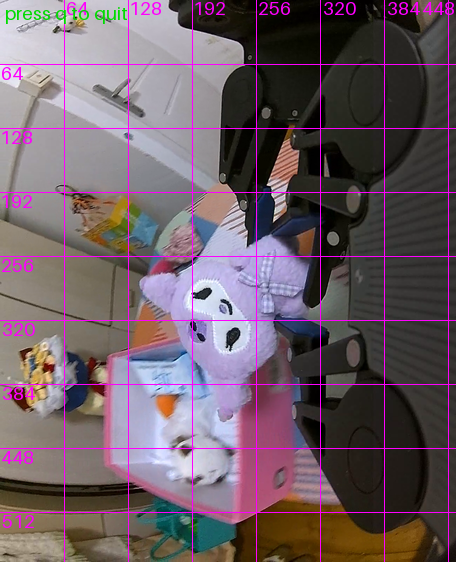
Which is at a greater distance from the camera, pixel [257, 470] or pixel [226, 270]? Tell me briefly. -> The more distant is pixel [257, 470].
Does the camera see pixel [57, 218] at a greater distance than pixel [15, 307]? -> yes
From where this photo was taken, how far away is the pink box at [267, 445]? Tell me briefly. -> Roughly 216 mm.
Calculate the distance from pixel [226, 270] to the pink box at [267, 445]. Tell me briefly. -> Just about 182 mm.
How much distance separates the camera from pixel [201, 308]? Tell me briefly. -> 165 mm, roughly.
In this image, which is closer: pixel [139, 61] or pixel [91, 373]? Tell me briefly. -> Pixel [91, 373] is nearer the lens.
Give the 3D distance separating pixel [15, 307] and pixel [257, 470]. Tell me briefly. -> Best guess: 1027 mm.
